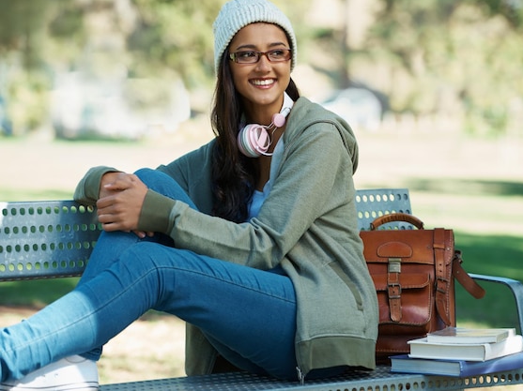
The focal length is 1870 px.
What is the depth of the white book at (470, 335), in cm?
623.2
